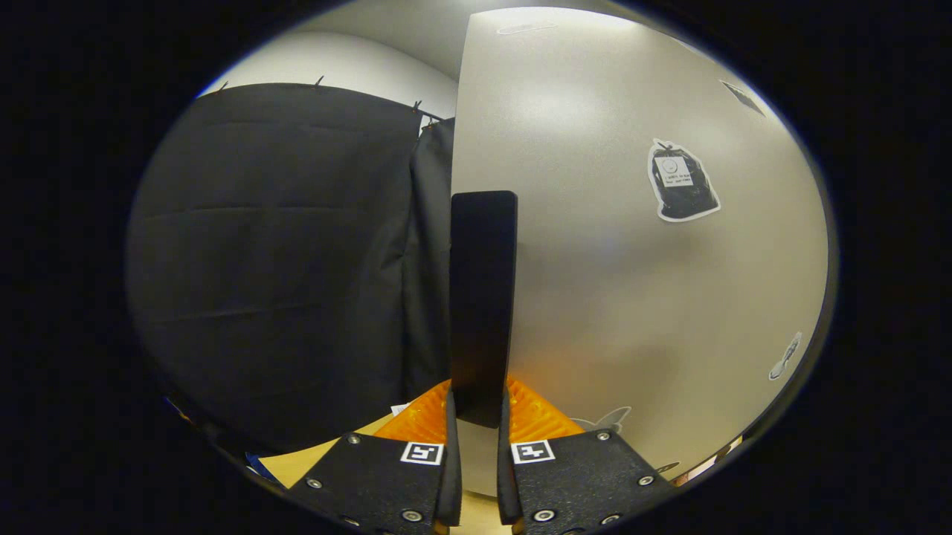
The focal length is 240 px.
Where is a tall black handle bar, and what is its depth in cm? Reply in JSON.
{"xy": [482, 297], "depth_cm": 11.3}
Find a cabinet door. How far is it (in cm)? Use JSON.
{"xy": [633, 297], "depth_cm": 11.2}
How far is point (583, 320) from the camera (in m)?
0.13
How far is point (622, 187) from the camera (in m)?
0.11
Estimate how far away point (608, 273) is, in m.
0.12
